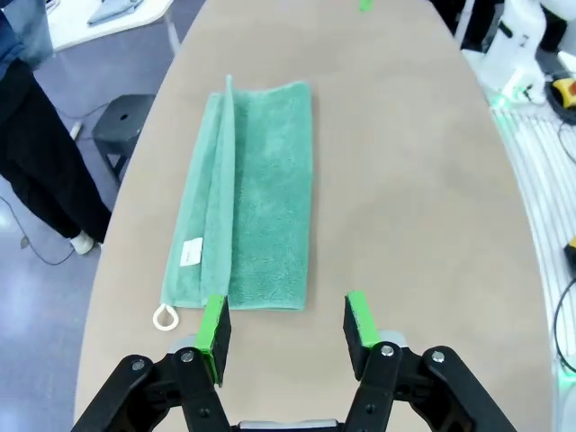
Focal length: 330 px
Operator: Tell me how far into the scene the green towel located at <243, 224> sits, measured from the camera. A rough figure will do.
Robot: I'd say 0.40 metres.
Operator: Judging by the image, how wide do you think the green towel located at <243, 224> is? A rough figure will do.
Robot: Around 0.17 metres across.
